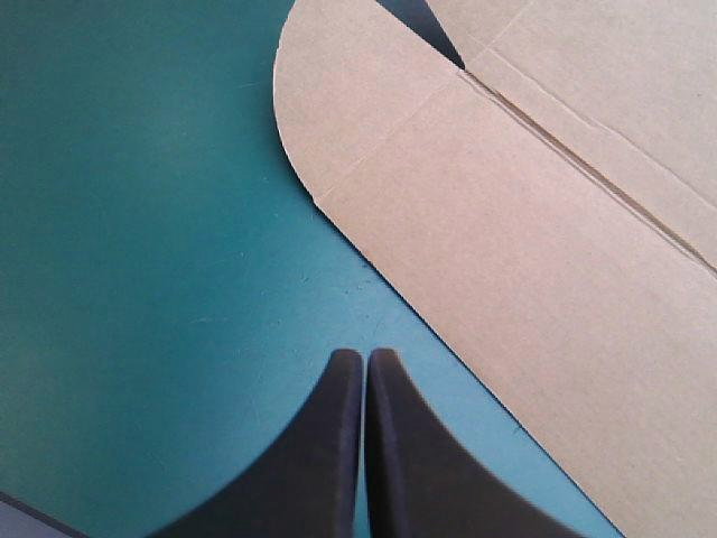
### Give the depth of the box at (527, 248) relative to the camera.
It's about 25.8 centimetres away.

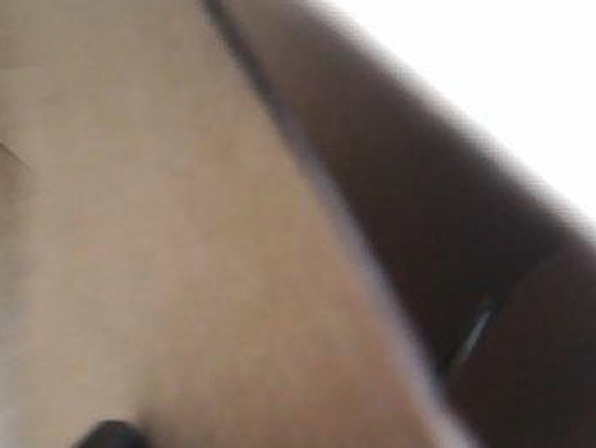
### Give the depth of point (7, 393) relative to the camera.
It's about 22.8 centimetres away.

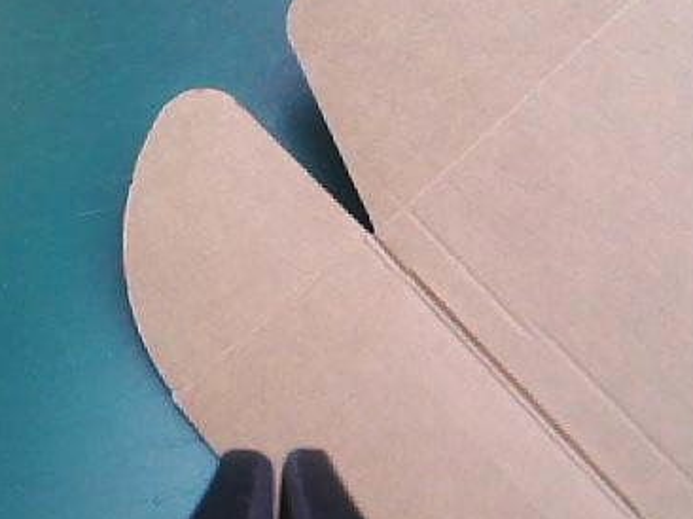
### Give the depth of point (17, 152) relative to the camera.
It's about 38.6 centimetres away.

